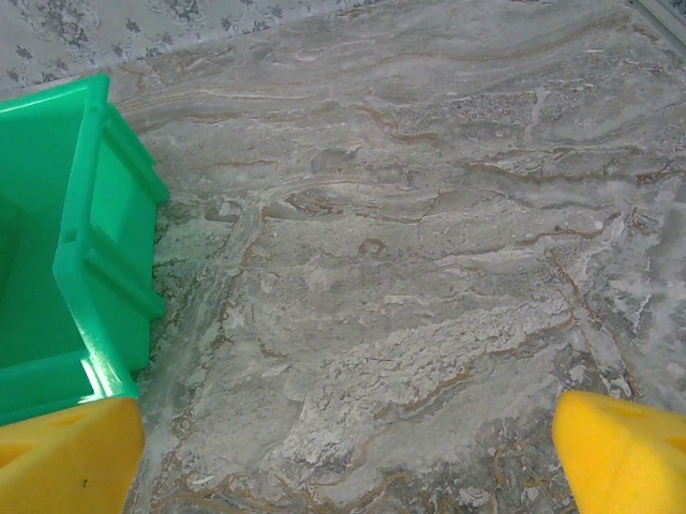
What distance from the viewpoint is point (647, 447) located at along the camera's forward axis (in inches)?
2.63

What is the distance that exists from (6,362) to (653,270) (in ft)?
1.160

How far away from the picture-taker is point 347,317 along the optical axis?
0.222 metres

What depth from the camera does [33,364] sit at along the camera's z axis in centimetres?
18.6

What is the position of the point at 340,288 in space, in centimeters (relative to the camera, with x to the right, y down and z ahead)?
(-0.2, 1.7, 23.2)

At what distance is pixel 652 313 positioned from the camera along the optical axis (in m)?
0.196

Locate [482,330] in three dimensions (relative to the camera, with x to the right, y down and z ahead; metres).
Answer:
(0.068, 0.036, 0.206)

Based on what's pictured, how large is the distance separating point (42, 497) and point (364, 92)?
307mm

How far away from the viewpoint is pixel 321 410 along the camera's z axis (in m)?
0.199

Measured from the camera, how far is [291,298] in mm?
234

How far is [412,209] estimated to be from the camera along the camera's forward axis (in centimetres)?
25.2

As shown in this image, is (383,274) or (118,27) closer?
(383,274)

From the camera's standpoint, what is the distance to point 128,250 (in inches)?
9.17

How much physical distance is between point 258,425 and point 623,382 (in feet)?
0.547

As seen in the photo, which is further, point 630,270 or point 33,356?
point 33,356

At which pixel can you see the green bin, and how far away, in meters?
(75,269), 0.170 meters

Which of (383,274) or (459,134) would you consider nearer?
(383,274)

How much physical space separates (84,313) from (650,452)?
0.626ft
